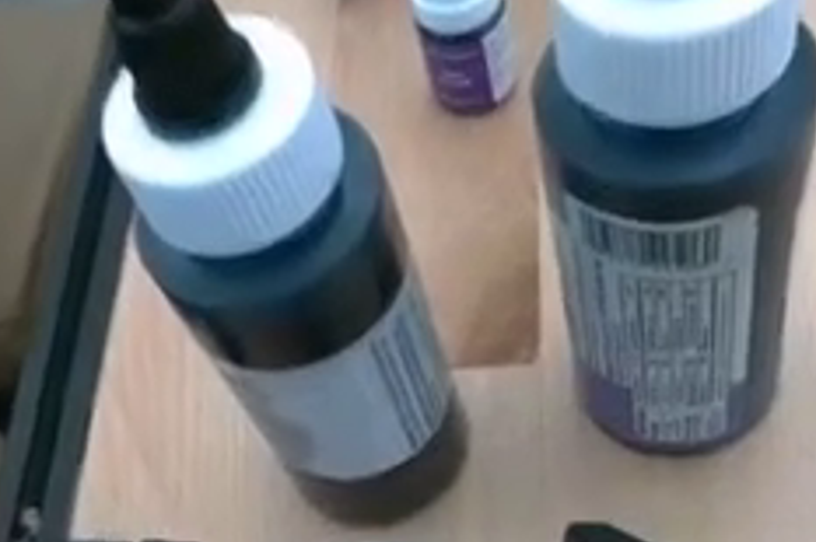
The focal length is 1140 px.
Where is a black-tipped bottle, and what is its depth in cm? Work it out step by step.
Position in the image: (267, 232)
Edge pixels: (140, 253), (378, 171)
Span in pixels = sqrt((378 - 140)**2 + (253 - 171)**2) = 252 px
Physical span ~ 3.3 cm
Depth = focal length * physical span / span in pixels = 1140 * 3.3 / 252 = 14.9 cm
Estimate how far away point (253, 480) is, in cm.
21.9
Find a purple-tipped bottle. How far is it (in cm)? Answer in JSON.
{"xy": [681, 71], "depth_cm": 12.3}
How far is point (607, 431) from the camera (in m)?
0.20
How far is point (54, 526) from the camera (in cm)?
23.2
